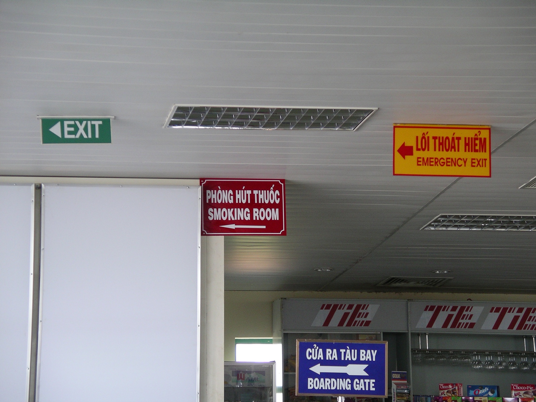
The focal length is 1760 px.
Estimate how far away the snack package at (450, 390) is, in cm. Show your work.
Endpoints: (439, 389), (462, 389)
Physical size ≈ 22.8 cm
Size in pixels = 462 − 439 = 23 px
Depth = focal length × physical size ÷ size in pixels = 1760 × 22.8 ÷ 23 = 1744.7 cm
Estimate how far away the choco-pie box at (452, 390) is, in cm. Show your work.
Endpoints: (439, 389), (462, 389)
Physical size ≈ 22.8 cm
Size in pixels = 462 − 439 = 23 px
Depth = focal length × physical size ÷ size in pixels = 1760 × 22.8 ÷ 23 = 1744.7 cm
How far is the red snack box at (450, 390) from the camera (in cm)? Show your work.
Endpoints: (439, 389), (462, 389)
Physical size ≈ 22.7 cm
Size in pixels = 462 − 439 = 23 px
Depth = focal length × physical size ÷ size in pixels = 1760 × 22.7 ÷ 23 = 1737.0 cm
